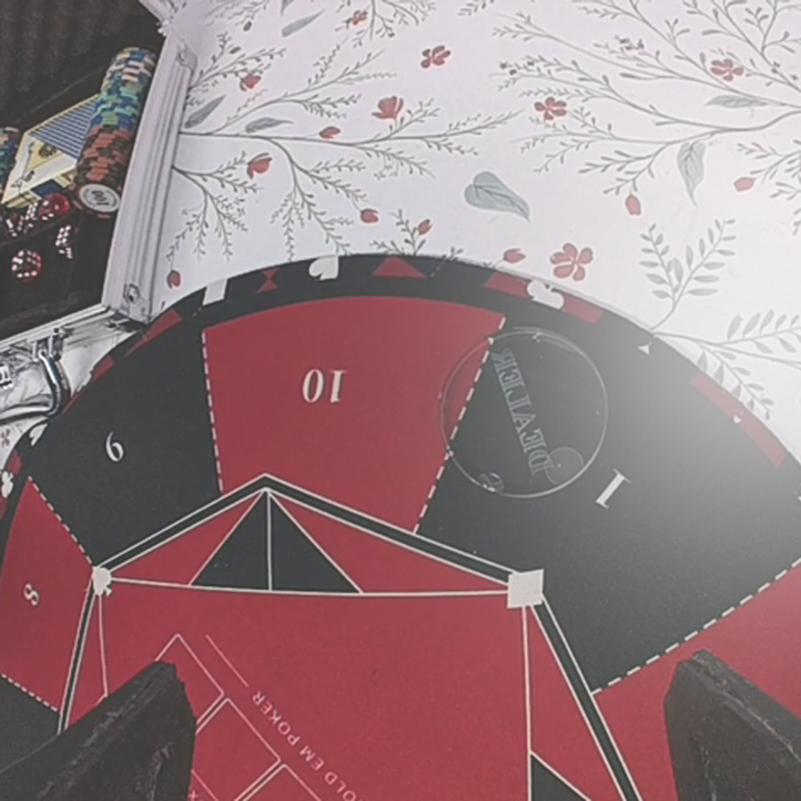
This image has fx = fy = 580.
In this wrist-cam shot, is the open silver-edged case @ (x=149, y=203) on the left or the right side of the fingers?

My answer: left.

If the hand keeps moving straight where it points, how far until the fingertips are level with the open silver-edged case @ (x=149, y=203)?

Looks like 23.5cm.

